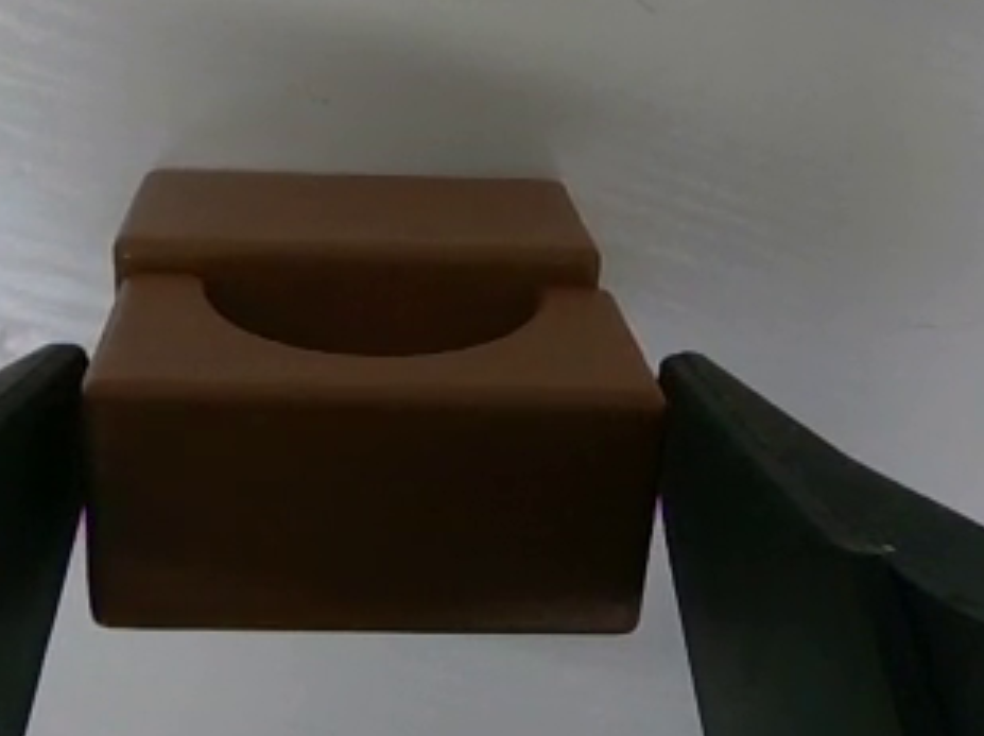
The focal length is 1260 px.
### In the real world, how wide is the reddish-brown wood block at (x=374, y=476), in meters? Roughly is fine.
0.06 m

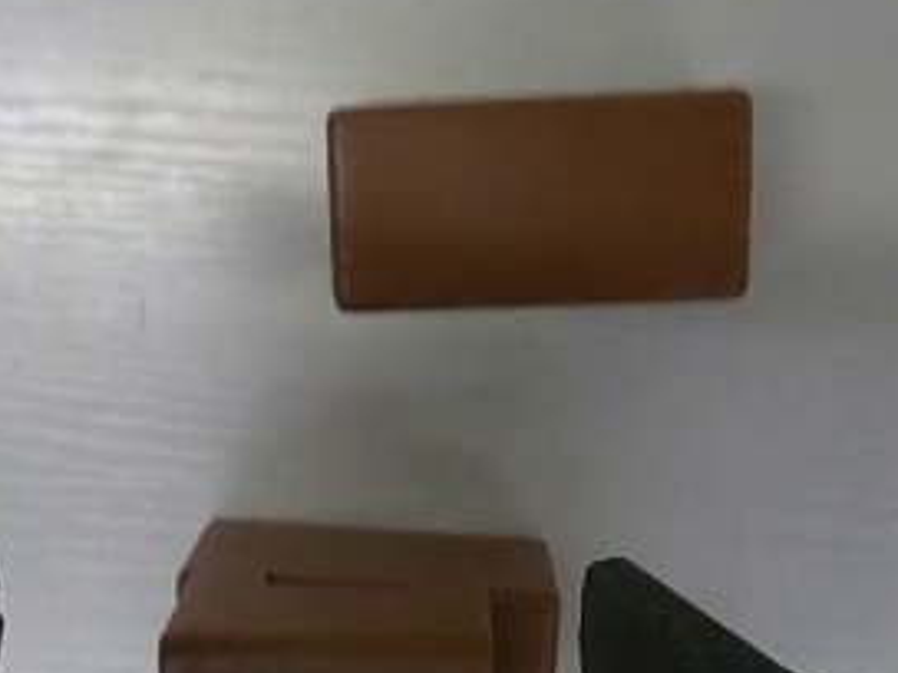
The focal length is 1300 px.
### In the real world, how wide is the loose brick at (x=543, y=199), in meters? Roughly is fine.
0.03 m

